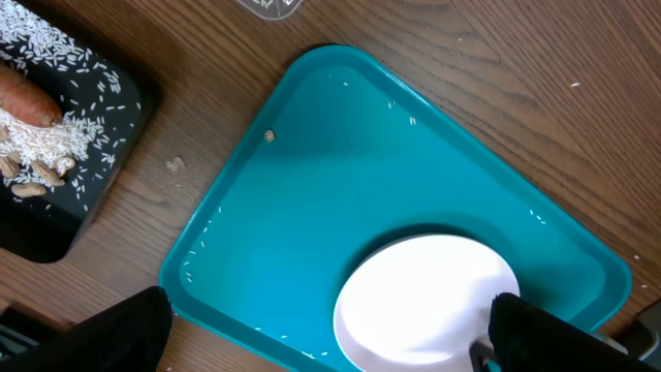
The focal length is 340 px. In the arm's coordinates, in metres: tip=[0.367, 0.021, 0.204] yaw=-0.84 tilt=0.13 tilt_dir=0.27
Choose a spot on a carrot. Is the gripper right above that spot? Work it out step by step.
Carrot: at (26, 98)
Where the gripper would land: (317, 145)
Error right in the image ≈ -0.217 m
Error up in the image ≈ 0.041 m
Image right, in the arm's axes = (cos(yaw), sin(yaw)) = (cos(-0.84), sin(-0.84)) = (0.667, -0.745)
Image up, in the arm's axes = (-sin(yaw), cos(yaw)) = (0.745, 0.667)
Move = error right · image right + error up · image up = -0.217 · (0.667, -0.745) + 0.041 · (0.745, 0.667) = (-0.114, 0.189) m
New position = tip + move = (0.367, 0.021) + (-0.114, 0.189) = (0.253, 0.210) m
Length of the move = √((-0.114)² + 0.189²) = 0.221 m
Lined up (within 0.02 m)? 0.221 ≥ 0.02, so no
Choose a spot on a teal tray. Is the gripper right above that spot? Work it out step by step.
Teal tray: at (310, 186)
Where the gripper would land: (317, 145)
Error right in the image ≈ -0.006 m
Error up in the image ≈ -0.038 m
Image right, in the arm's axes = (cos(yaw), sin(yaw)) = (cos(-0.84), sin(-0.84)) = (0.667, -0.745)
Image up, in the arm's axes = (-sin(yaw), cos(yaw)) = (0.745, 0.667)
Move = error right · image right + error up · image up = -0.006 · (0.667, -0.745) + (-0.038) · (0.745, 0.667) = (-0.032, -0.021) m
New position = tip + move = (0.367, 0.021) + (-0.032, -0.021) = (0.335, 0.000) m
Length of the move = √((-0.032)² + (-0.021)²) = 0.038 m
Lined up (within 0.02 m)? 0.038 ≥ 0.02, so no
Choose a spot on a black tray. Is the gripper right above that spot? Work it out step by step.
Black tray: at (115, 154)
Where the gripper would land: (317, 145)
Error right in the image ≈ -0.171 m
Error up in the image ≈ -0.007 m
Image right, in the arm's axes = (cos(yaw), sin(yaw)) = (cos(-0.84), sin(-0.84)) = (0.667, -0.745)
Image up, in the arm's axes = (-sin(yaw), cos(yaw)) = (0.745, 0.667)
Move = error right · image right + error up · image up = -0.171 · (0.667, -0.745) + (-0.007) · (0.745, 0.667) = (-0.119, 0.123) m
New position = tip + move = (0.367, 0.021) + (-0.119, 0.123) = (0.248, 0.144) m
Length of the move = √((-0.119)² + 0.123²) = 0.171 m
Lined up (within 0.02 m)? 0.171 ≥ 0.02, so no
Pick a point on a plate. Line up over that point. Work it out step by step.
Plate: at (423, 300)
Where the gripper would land: (317, 145)
Error right in the image ≈ 0.112 m
Error up in the image ≈ -0.165 m
Image right, in the arm's axes = (cos(yaw), sin(yaw)) = (cos(-0.84), sin(-0.84)) = (0.667, -0.745)
Image up, in the arm's axes = (-sin(yaw), cos(yaw)) = (0.745, 0.667)
Move = error right · image right + error up · image up = 0.112 · (0.667, -0.745) + (-0.165) · (0.745, 0.667) = (-0.048, -0.193) m
New position = tip + move = (0.367, 0.021) + (-0.048, -0.193) = (0.319, -0.172) m
Length of the move = √((-0.048)² + (-0.193)²) = 0.199 m
Lined up before the move (within 0.02 m)? 0.199 ≥ 0.02, so no
